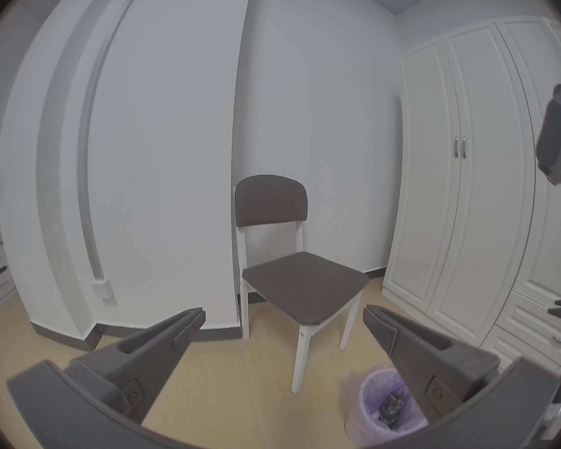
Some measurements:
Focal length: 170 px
Depth comparison between the point at 242,181 and the point at 338,203: which is farther?
Options: the point at 338,203 | the point at 242,181
=> the point at 338,203
From the viewpoint of this shot, is the point at 149,230 under 40 centimetres away?
Options: No | Yes
=> No
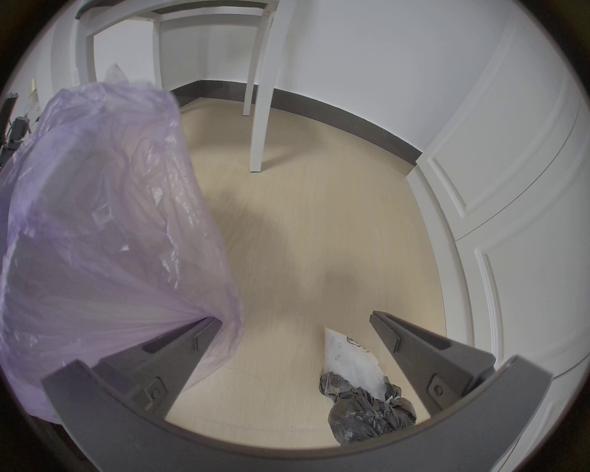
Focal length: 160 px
Depth comparison between the point at 324,179 and the point at 378,325: which is farther?
Options: the point at 324,179 | the point at 378,325
=> the point at 324,179
From the viewpoint of this shot, is the point at 329,185 under 70 centimetres away?
Options: No | Yes
=> Yes
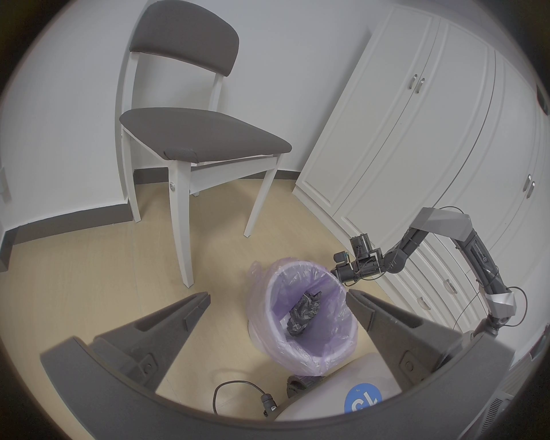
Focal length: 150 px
Depth comparison between the point at 396,286 and the point at 351,347: which is farther?
Options: the point at 351,347 | the point at 396,286
=> the point at 396,286
From the viewpoint of this shot, is the point at 169,161 under 30 centimetres away?
Options: No | Yes
=> Yes
